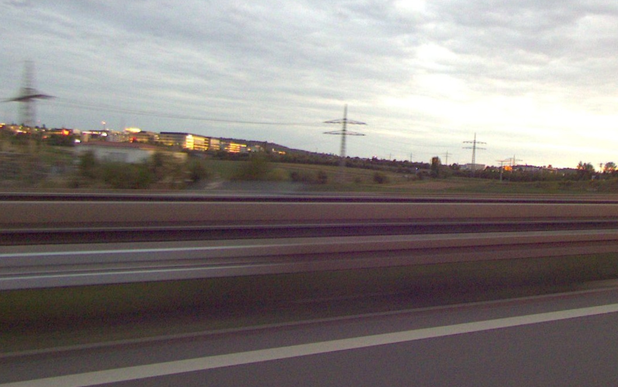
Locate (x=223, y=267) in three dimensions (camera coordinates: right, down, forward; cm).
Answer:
(-85, 72, 601)

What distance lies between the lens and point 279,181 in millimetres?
48296

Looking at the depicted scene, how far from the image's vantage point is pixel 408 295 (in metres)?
7.06

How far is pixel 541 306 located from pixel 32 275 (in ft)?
18.2

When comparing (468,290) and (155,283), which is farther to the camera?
(468,290)

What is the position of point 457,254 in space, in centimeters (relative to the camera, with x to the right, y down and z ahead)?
(191, 75, 719)

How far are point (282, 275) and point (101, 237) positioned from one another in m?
3.37

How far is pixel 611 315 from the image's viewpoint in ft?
20.9

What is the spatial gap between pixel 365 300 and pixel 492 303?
1579 mm

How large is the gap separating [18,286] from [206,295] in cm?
182

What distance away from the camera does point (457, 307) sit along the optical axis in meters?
6.64

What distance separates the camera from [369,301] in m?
6.81

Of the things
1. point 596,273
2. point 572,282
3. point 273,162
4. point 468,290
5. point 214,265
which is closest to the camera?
point 214,265

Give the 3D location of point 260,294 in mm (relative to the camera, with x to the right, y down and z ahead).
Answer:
(-529, 1104, 6705)

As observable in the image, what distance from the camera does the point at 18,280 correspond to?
5.33 m

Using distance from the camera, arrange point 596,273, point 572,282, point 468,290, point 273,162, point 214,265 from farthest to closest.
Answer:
1. point 273,162
2. point 596,273
3. point 572,282
4. point 468,290
5. point 214,265

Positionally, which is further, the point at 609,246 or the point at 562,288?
the point at 609,246

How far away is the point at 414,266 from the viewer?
7458 millimetres

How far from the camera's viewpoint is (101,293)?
7.18 meters

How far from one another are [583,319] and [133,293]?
5.34 m

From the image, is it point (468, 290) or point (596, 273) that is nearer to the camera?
point (468, 290)

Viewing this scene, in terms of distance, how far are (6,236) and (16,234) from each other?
0.12 m

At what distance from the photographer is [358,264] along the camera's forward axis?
664 centimetres
